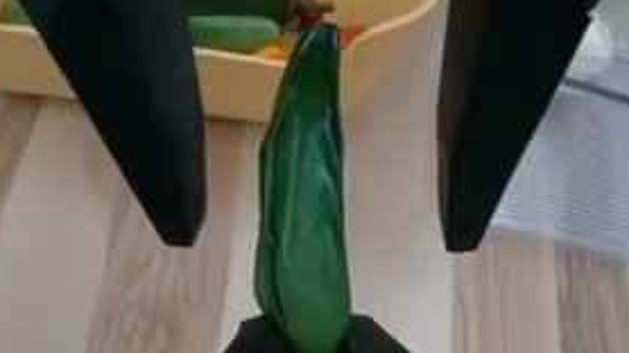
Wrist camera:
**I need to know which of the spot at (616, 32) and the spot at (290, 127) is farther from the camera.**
the spot at (616, 32)

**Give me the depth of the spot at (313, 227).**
0.103m

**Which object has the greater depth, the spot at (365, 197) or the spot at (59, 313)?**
the spot at (365, 197)

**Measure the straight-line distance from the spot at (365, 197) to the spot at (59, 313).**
0.131m

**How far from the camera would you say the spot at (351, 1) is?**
0.362m

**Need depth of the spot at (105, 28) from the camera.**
0.085m

